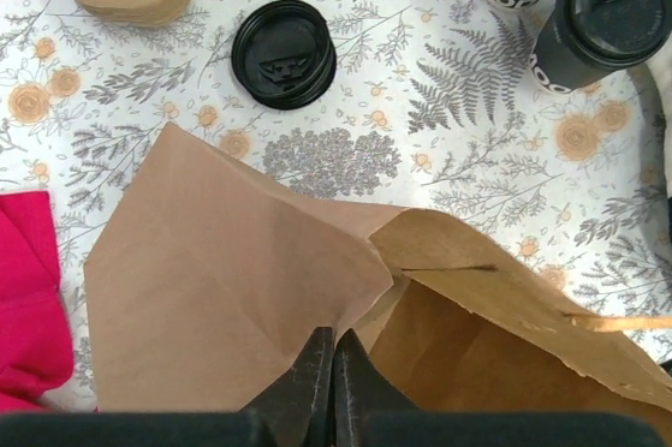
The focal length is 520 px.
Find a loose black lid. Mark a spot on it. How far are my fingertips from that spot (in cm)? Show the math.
Where the fingertips would meet: at (337, 331), depth ≈ 14.9 cm
Loose black lid: at (284, 54), depth ≈ 47.2 cm
Ahead = object depth − fingertip depth = 47.2 − 14.9 = 32.3 cm
Right of the fingertips ≈ -5.4 cm
Down from the fingertips ≈ -21.3 cm
Total distance = √(ahead² + right² + down²) = √(32.3² + (-5.4)² + (-21.3)²) = 39.1 cm
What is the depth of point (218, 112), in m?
0.501
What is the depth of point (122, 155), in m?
0.499
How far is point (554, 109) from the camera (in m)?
0.504
